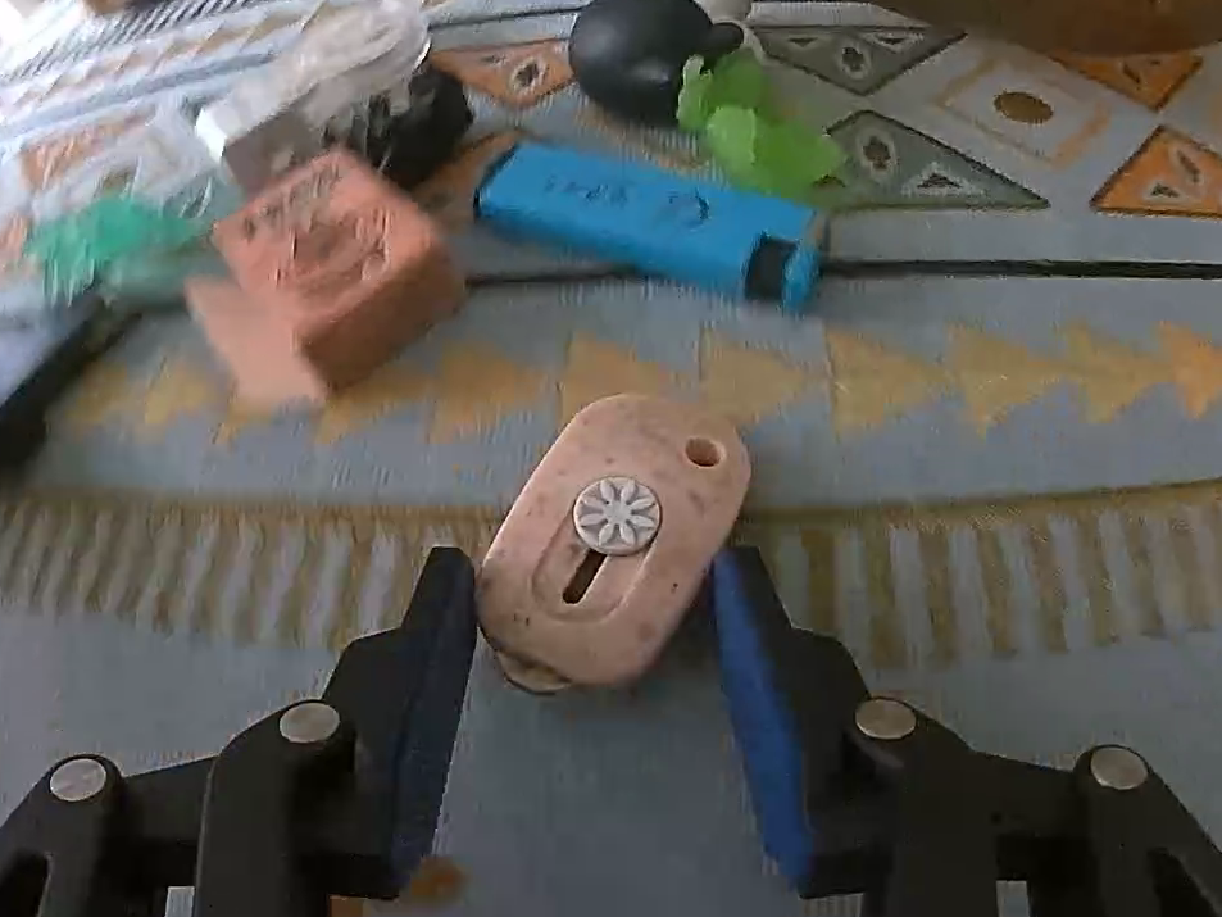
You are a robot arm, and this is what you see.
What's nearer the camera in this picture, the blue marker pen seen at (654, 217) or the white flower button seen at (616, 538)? white flower button
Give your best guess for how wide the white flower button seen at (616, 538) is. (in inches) 0.6
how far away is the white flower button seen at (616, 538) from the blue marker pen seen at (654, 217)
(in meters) 0.075
